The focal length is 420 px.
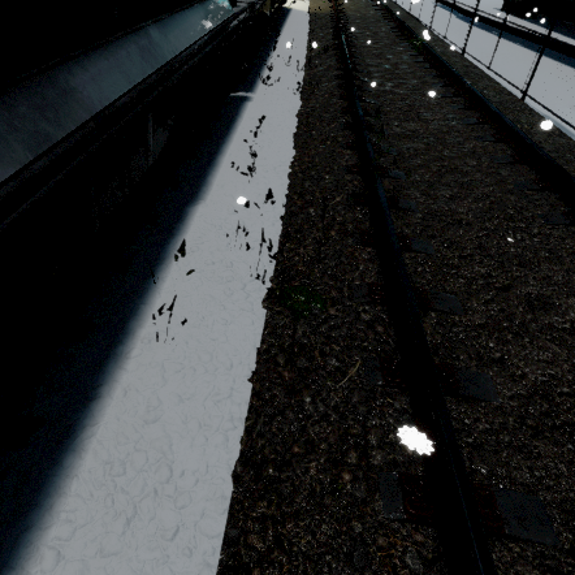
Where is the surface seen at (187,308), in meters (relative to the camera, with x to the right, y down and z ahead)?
(-0.73, 0.15, 3.03)

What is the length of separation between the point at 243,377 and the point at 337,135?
4.18 m

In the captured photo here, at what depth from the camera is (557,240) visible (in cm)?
416

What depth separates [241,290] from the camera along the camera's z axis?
327cm

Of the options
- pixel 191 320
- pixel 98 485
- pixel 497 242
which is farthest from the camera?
pixel 497 242

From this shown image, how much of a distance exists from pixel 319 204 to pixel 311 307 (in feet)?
5.55

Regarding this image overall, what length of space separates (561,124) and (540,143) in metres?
1.73

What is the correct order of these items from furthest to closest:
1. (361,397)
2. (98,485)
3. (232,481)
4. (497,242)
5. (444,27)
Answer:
(444,27)
(497,242)
(361,397)
(232,481)
(98,485)

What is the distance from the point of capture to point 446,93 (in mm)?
7709

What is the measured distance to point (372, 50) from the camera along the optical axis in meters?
10.6

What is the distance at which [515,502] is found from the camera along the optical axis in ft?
7.43

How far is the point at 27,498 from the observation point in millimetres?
1947

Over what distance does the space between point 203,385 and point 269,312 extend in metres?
0.81

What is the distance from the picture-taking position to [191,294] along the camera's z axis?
3.12 meters

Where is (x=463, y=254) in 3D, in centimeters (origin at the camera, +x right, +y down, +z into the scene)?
(154, -32, 386)

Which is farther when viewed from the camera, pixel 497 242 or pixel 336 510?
pixel 497 242

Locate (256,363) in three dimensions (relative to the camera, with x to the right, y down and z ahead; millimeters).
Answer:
(-214, 493, 2846)

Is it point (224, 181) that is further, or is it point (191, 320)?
point (224, 181)

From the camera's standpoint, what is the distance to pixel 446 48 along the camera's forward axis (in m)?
11.5

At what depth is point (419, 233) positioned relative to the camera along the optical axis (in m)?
4.04

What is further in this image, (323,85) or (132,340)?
(323,85)

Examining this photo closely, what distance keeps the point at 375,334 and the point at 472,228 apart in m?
1.92

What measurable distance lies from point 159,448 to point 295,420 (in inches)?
30.5
